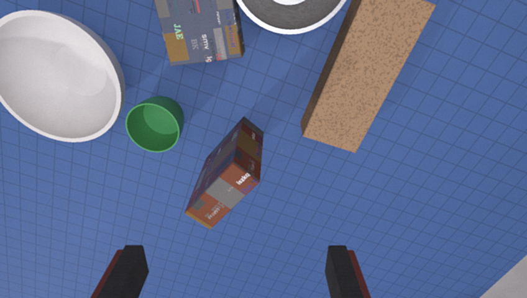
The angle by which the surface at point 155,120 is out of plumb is 90°.
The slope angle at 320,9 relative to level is 65°.
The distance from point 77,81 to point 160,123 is 79 millimeters.
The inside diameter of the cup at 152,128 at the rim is 43 millimeters.
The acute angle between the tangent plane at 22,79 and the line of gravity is 35°.
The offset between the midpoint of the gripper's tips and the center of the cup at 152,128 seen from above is 86 millimeters.
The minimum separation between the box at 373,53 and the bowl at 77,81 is 148 millimeters.
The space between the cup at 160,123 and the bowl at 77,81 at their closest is 5 millimeters.
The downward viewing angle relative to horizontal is 62°.
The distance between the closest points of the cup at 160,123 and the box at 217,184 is 34 millimeters.
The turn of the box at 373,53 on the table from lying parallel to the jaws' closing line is 72°.
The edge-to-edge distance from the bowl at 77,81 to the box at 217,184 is 83 millimeters.
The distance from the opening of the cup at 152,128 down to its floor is 28 millimeters.
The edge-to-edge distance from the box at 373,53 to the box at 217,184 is 35 millimeters.
